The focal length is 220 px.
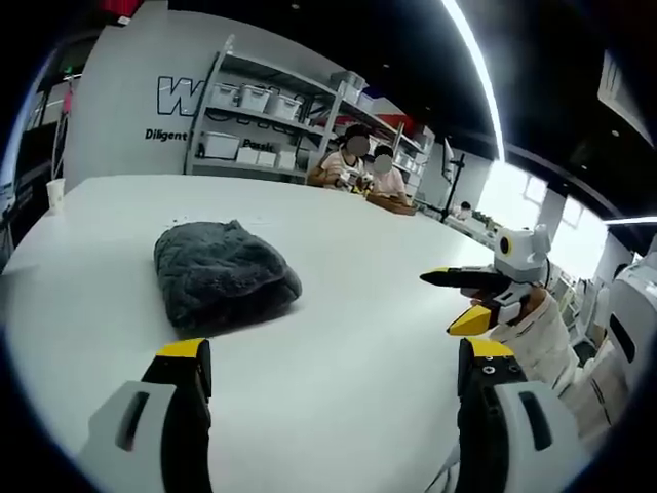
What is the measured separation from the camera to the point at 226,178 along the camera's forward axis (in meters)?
0.937

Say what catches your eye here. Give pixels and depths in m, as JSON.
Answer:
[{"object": "towel", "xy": [226, 274], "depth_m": 0.208}]

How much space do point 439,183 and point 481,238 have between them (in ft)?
10.570

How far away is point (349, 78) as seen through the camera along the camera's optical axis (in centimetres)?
224.4

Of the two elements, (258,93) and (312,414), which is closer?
(312,414)

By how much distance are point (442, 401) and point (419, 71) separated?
12.099 feet

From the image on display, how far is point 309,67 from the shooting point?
2.328 m

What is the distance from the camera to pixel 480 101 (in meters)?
2.359

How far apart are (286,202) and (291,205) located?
3.0cm

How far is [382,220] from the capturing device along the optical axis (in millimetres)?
1014

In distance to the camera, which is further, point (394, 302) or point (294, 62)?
point (294, 62)

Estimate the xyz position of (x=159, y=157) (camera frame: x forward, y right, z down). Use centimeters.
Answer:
(172.1, -195.5, -100.5)

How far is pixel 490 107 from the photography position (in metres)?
1.995

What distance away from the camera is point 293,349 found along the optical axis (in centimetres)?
21.9

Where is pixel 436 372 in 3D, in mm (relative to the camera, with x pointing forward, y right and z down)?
(230, 138, 166)

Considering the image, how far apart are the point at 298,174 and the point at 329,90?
3.735 feet

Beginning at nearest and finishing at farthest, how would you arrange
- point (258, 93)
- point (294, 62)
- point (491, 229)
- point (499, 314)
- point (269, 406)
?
point (269, 406), point (499, 314), point (258, 93), point (294, 62), point (491, 229)

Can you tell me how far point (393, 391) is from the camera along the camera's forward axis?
0.194 meters
